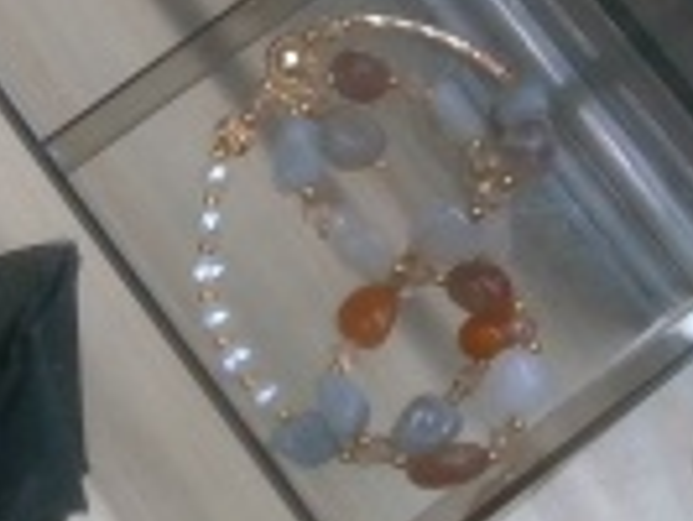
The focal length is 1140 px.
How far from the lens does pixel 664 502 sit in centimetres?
23.6

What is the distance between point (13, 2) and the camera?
0.781 ft

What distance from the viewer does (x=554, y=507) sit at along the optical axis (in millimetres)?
234

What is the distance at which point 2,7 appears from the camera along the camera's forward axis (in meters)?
0.238

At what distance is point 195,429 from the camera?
0.228 m

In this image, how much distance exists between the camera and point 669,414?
24.0cm

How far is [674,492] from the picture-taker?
23.7 centimetres

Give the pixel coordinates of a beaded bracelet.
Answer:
[388, 257]
